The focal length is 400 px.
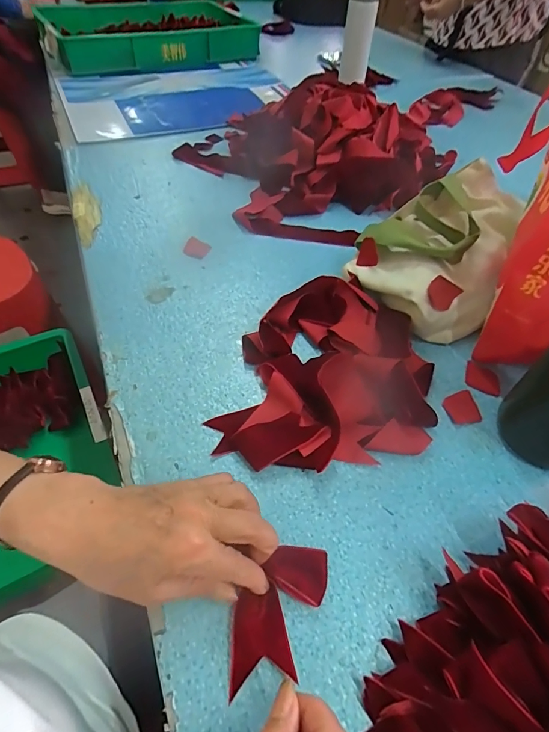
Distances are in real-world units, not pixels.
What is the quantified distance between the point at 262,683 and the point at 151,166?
2.546ft

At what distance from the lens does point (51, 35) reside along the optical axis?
0.971 m

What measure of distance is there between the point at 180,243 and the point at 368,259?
10.69 inches

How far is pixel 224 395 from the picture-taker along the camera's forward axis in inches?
15.75

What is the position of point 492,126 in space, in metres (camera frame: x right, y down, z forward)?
(0.510, -0.562, 0.923)

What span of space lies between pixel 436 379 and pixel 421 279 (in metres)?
0.108

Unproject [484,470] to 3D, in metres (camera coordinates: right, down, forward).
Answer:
(0.191, 0.094, 0.359)

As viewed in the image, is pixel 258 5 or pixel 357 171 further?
pixel 258 5

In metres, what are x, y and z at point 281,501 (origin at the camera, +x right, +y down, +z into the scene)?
(0.006, 0.114, 0.334)

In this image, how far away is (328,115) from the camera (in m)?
0.694

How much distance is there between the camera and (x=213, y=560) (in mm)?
246

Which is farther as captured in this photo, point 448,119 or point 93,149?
point 448,119

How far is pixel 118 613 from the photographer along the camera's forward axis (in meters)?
0.403

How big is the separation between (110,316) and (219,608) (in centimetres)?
33.4

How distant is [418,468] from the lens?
14.03 inches

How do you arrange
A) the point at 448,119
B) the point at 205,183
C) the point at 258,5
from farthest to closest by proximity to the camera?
the point at 258,5 > the point at 448,119 > the point at 205,183

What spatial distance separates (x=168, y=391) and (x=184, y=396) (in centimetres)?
1.8

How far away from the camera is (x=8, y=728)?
0.211m

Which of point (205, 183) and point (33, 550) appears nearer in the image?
point (33, 550)

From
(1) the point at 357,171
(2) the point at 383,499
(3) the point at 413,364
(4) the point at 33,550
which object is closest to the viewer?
(4) the point at 33,550

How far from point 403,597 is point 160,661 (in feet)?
0.569

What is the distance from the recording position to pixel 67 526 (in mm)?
236

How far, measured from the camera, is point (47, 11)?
1.138 metres
